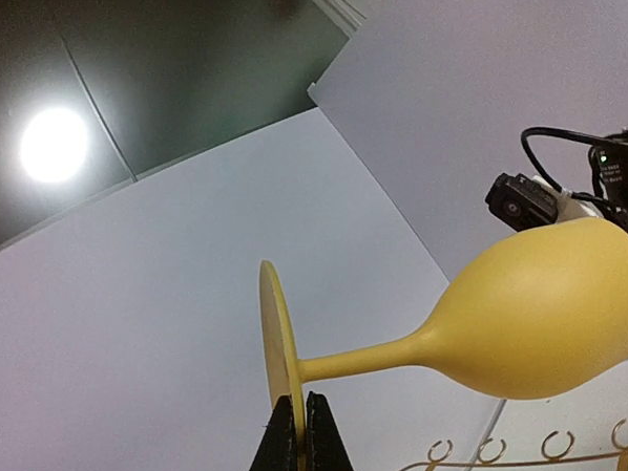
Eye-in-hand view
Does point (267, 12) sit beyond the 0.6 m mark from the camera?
yes
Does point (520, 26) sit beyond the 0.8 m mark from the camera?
no
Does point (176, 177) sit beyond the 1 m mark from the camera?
no
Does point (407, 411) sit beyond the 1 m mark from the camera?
no
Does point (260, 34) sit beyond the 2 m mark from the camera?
no
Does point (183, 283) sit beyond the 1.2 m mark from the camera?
no
